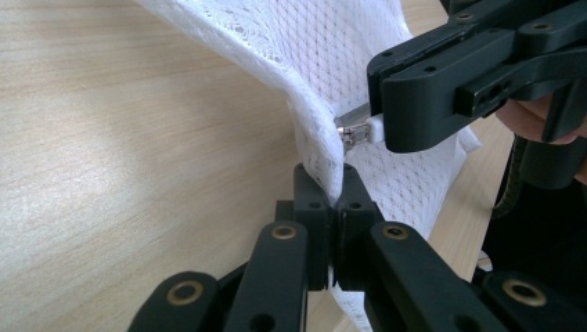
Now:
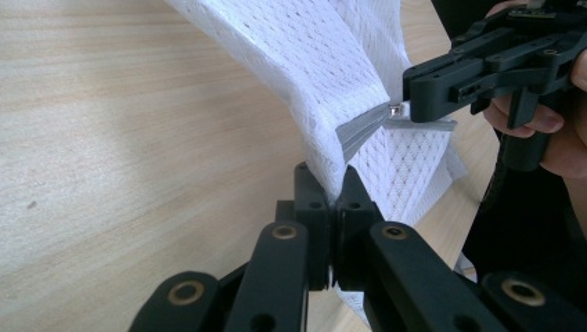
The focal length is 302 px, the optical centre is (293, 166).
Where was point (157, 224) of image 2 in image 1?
[109, 250]
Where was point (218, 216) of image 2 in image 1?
[190, 232]
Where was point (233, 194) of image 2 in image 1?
[209, 204]
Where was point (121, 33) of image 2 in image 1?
[54, 17]
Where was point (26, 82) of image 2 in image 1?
out of view
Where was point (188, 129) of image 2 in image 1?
[149, 129]
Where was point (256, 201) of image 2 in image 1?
[240, 210]
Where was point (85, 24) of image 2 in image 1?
[1, 5]
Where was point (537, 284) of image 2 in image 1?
on the gripper
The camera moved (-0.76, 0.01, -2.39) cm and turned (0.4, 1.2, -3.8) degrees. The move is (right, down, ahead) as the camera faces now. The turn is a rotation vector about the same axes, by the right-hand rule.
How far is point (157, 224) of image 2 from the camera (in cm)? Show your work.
Match in image 1: (109, 250)
Lens distortion: small
Without the rotation = (109, 250) rotated by (-0.4, -1.2, 3.8) degrees = (95, 241)
Parallax in x = 95 - 157 = -62 px
Pixels from centre = 95 - 293 = -198 px
Depth = (focal length × move right - pixels from centre × move ahead) / parallax = (302 × (-0.76) - (-198) × (-2.39)) / (-62) = (-229.52 - 473.22) / (-62) = -702.74 / (-62) = 11.3 cm
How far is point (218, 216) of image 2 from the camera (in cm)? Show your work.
Match in image 1: (190, 232)
Lens distortion: small
Without the rotation = (190, 232) rotated by (-0.4, -1.2, 3.8) degrees = (178, 227)
Parallax in x = 178 - 218 = -40 px
Pixels from centre = 178 - 293 = -115 px
Depth = (focal length × move right - pixels from centre × move ahead) / parallax = (302 × (-0.76) - (-115) × (-2.39)) / (-40) = (-229.52 - 274.85) / (-40) = -504.37 / (-40) = 12.6 cm
